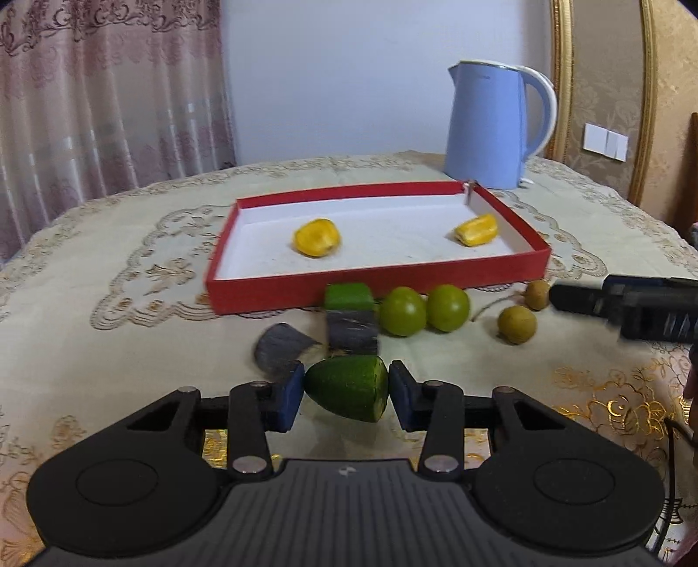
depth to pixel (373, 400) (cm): 12.6
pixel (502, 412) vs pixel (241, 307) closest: pixel (502, 412)
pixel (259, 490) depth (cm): 5.3
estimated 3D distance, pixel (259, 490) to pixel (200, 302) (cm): 24.8
